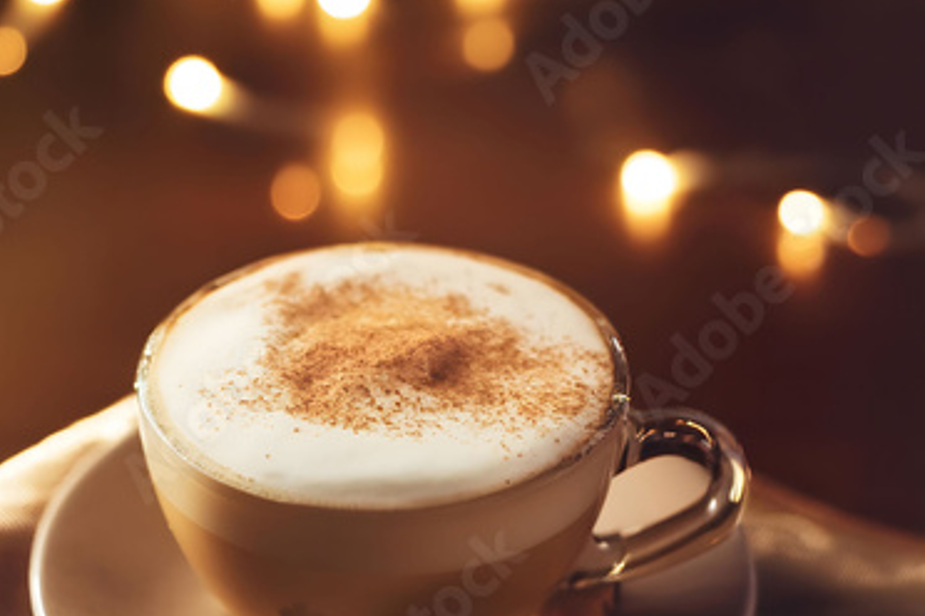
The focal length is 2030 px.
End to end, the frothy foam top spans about 9.5 centimetres.
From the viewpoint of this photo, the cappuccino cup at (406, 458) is 39.3 centimetres away.
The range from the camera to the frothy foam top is 41.5 centimetres.
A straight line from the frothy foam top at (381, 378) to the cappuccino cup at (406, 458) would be 2.8 centimetres long.
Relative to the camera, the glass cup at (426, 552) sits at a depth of 39.2 centimetres.
